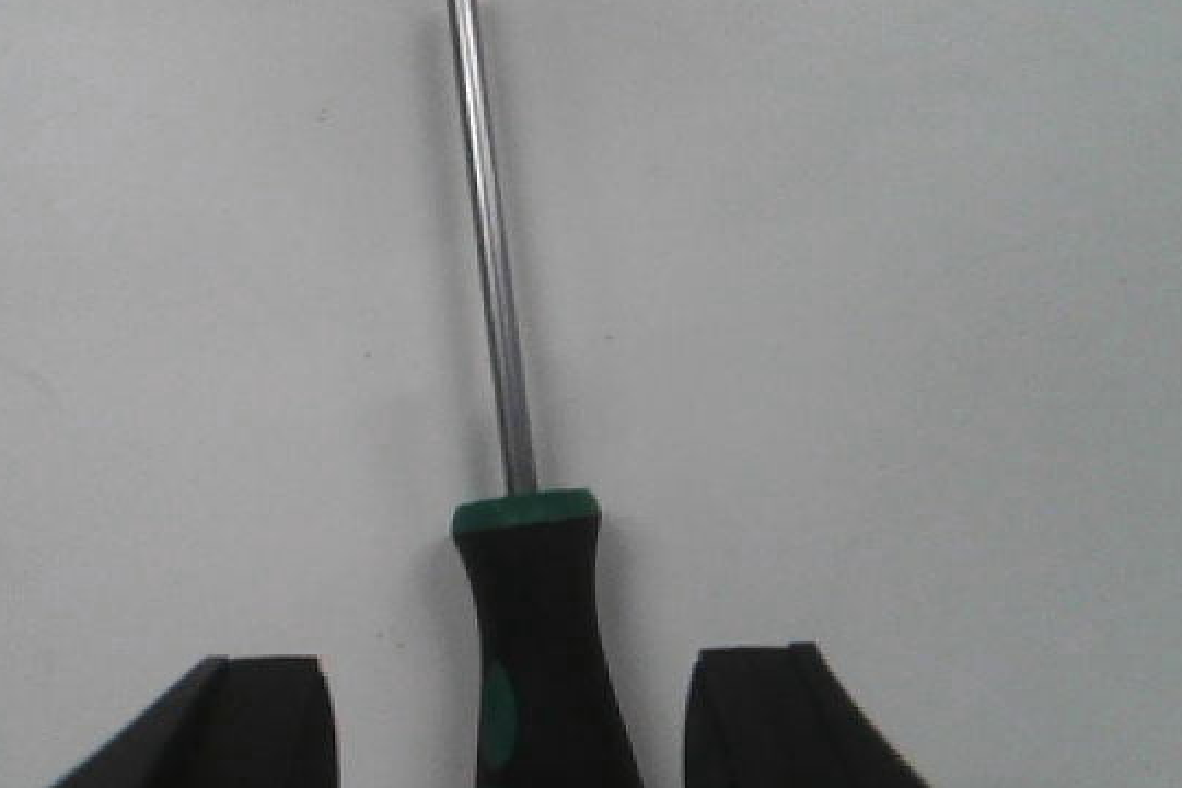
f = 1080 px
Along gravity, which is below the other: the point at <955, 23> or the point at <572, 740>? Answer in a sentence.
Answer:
Of the point at <955, 23> and the point at <572, 740>, the point at <955, 23> is lower.
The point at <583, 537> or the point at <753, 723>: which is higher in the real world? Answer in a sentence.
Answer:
Of the point at <583, 537> and the point at <753, 723>, the point at <753, 723> is higher.
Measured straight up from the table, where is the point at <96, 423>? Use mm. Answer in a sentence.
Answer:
Measured up from the table, the point at <96, 423> is at 0 mm.
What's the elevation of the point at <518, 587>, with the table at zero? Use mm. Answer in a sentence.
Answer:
Measured up from the table, the point at <518, 587> is at 29 mm.
